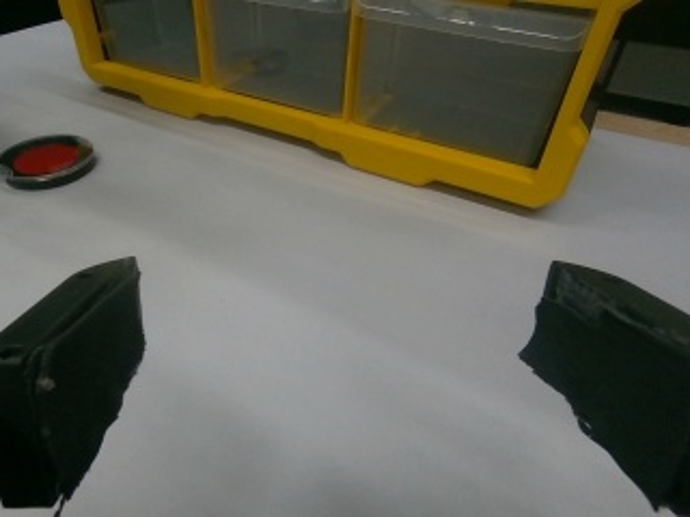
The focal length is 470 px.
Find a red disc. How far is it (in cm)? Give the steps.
Position in the image: (44, 158)
Endpoints: (13, 165), (79, 152)
Span in the image = √((79 - 13)² + (165 - 152)²) = 67 px
Physical span ≈ 4.2 cm
Distance = focal length · physical span / span in the image = 470 · 4.2 / 67 = 29.5 cm
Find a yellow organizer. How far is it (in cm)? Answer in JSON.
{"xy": [432, 87], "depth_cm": 27.0}
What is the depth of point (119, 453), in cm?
16.5
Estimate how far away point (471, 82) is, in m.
0.257
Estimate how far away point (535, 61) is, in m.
0.233
